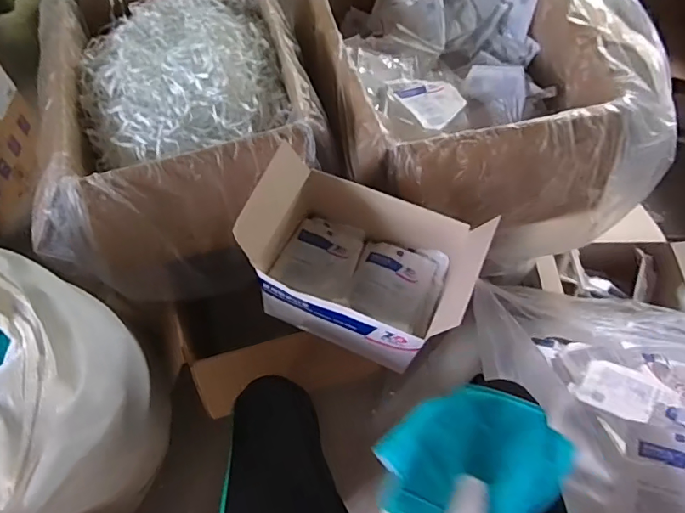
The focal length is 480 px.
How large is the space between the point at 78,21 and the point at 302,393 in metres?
0.90

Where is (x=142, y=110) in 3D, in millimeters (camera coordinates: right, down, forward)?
(-361, -262, 847)

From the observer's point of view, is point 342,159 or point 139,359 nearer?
point 139,359

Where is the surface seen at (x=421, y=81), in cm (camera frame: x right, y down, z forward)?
(15.9, -36.5, 103.2)

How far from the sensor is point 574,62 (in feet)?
3.13

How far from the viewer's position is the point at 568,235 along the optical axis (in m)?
0.99

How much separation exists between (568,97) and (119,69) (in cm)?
87.0

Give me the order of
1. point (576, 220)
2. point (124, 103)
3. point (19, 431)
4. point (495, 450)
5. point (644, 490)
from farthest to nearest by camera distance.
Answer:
point (576, 220), point (124, 103), point (644, 490), point (19, 431), point (495, 450)

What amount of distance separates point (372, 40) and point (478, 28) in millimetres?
246

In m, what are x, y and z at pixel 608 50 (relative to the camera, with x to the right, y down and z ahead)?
(0.475, -0.372, 0.926)

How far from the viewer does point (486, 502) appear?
0.36 metres

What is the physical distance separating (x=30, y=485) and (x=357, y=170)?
645 mm

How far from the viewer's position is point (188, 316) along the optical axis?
998 millimetres

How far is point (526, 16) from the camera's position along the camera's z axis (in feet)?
3.58

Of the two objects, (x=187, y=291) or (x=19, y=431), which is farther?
(x=187, y=291)

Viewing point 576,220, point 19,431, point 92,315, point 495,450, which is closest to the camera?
point 495,450

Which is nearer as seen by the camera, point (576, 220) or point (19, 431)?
point (19, 431)

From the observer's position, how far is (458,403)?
1.209ft

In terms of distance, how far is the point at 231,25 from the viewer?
93.8cm

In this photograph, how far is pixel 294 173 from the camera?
2.406ft

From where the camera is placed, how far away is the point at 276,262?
2.606 feet

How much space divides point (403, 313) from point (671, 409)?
0.45 metres

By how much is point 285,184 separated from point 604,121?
21.75 inches
